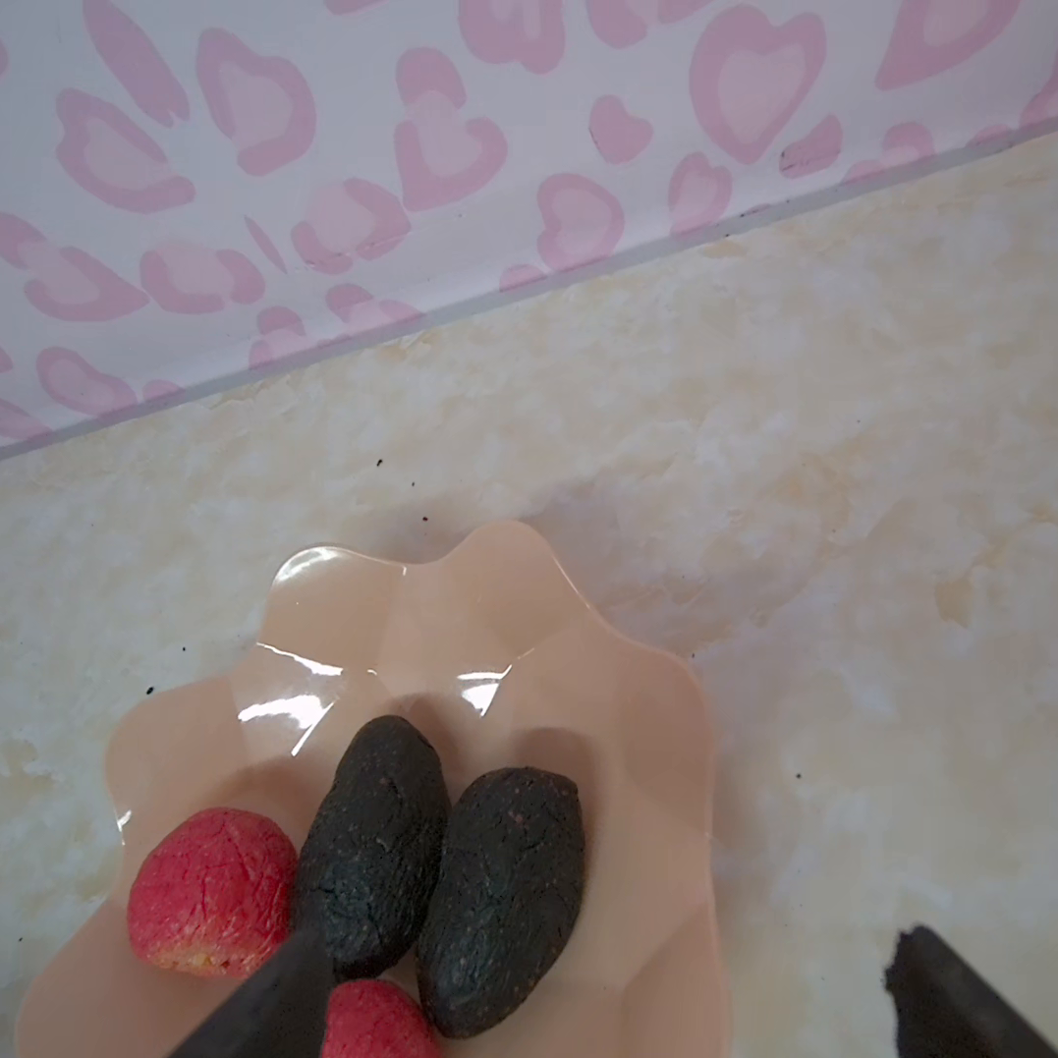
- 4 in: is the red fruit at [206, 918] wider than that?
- No.
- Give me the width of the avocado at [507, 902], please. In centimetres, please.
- 4.9 cm.
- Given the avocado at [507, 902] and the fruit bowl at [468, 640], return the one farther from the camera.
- The fruit bowl.
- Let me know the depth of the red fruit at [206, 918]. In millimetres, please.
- 225 mm.
